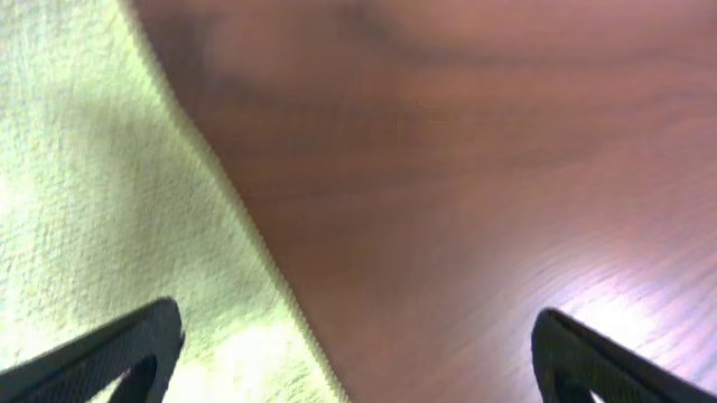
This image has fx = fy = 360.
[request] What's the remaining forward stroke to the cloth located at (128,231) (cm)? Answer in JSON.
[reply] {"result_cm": 3.0}
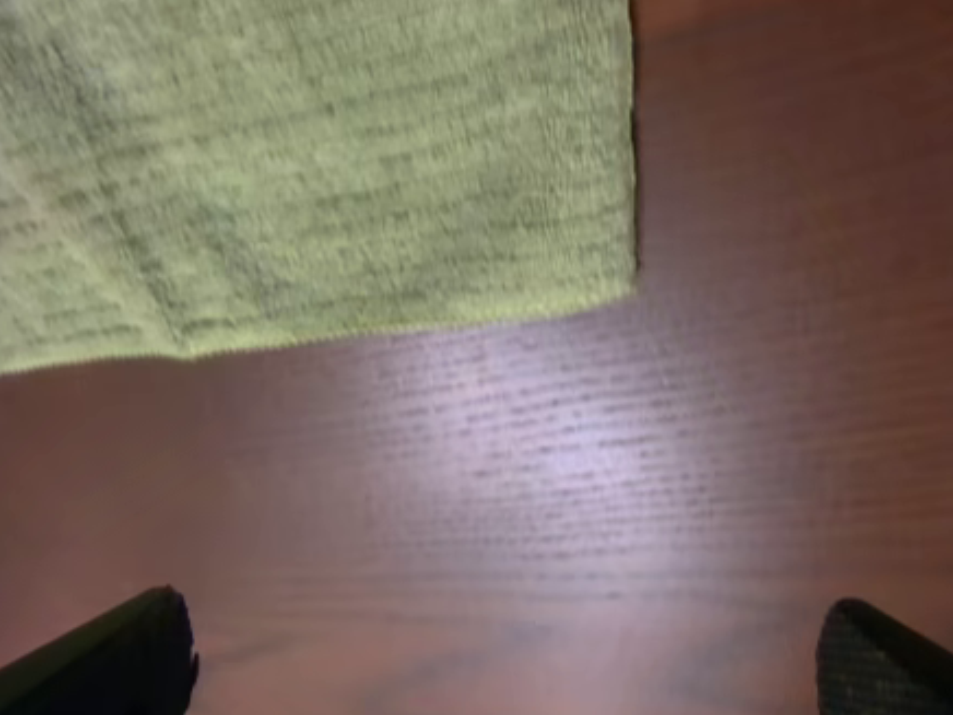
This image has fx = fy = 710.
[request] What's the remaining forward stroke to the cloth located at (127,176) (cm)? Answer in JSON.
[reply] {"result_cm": 13.5}
